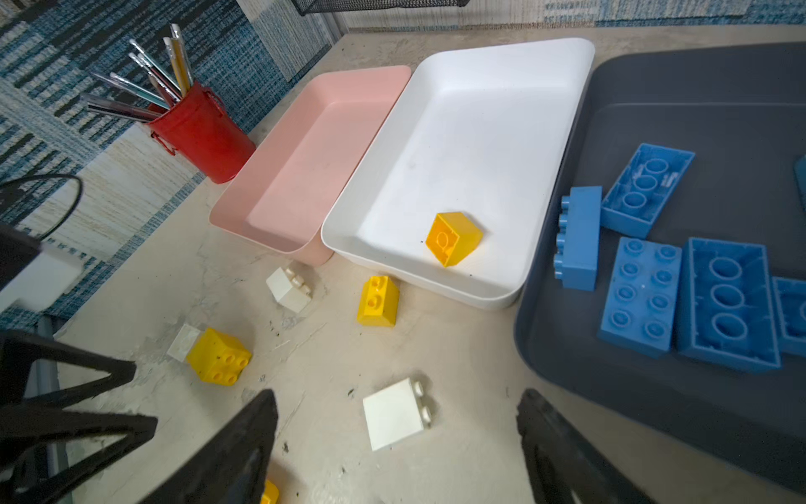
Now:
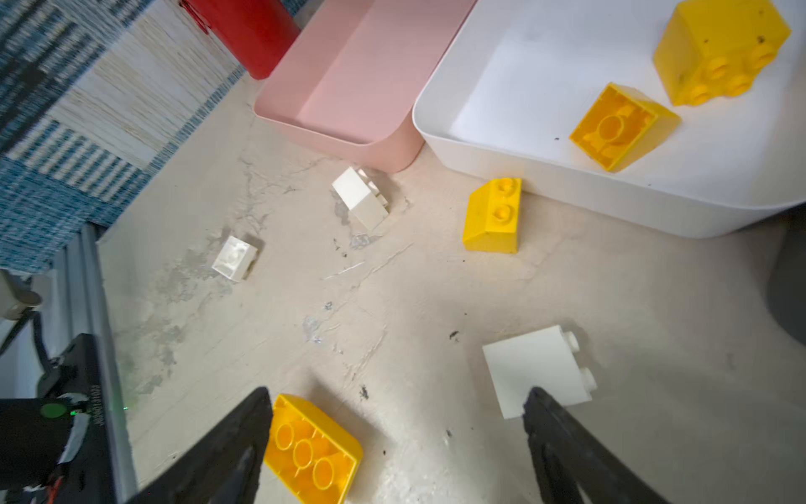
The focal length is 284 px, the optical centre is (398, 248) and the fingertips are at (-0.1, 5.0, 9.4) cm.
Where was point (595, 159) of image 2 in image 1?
[437, 258]
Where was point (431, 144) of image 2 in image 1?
[335, 251]
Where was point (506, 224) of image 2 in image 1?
[376, 309]
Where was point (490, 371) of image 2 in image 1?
[366, 418]
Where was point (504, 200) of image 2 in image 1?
[377, 291]
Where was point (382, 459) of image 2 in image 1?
[295, 500]
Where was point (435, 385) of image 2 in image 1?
[336, 433]
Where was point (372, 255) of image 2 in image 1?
[297, 333]
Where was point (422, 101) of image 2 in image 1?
[328, 221]
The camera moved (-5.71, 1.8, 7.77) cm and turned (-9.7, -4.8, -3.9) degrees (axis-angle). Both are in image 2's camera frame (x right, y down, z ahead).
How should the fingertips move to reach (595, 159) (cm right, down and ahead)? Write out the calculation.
Match in image 1: (437, 258)
Lens distortion: small
Corrected for the turn = (437, 258) rotated by (9.7, 4.8, 3.9) degrees = (463, 213)
Shift in x = 463 - 595 = -132 px
Pixels from centre = 463 - 398 = 65 px
Depth = (focal length * move right - pixels from centre * move ahead) / shift = (284 * (-5.71) - 65 * 7.77) / (-132) = (-1621.64 - 505.05) / (-132) = -2126.69 / (-132) = 16.1 cm
Right of the camera ~ 11.2 cm
Down from the camera ~ -4.8 cm
Offset = (right, down, depth) - fingertips = (11.2, -4.8, 16.1) - (-0.1, 5.0, 9.4) = (11.3, -9.8, 6.7) cm
Between the fingers? no
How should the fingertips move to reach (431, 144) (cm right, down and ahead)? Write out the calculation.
Match in image 1: (335, 251)
Lens distortion: small
Corrected for the turn = (335, 251) rotated by (9.7, 4.8, 3.9) degrees = (360, 199)
Shift in x = 360 - 431 = -71 px
Pixels from centre = 360 - 398 = -38 px
Depth = (focal length * move right - pixels from centre * move ahead) / shift = (284 * (-5.71) - (-38) * 7.77) / (-71) = (-1621.64 - (-295.26)) / (-71) = -1326.38 / (-71) = 18.7 cm
Right of the camera ~ 2.2 cm
Down from the camera ~ -6.4 cm
Offset = (right, down, depth) - fingertips = (2.2, -6.4, 18.7) - (-0.1, 5.0, 9.4) = (2.3, -11.4, 9.3) cm
Between the fingers? no
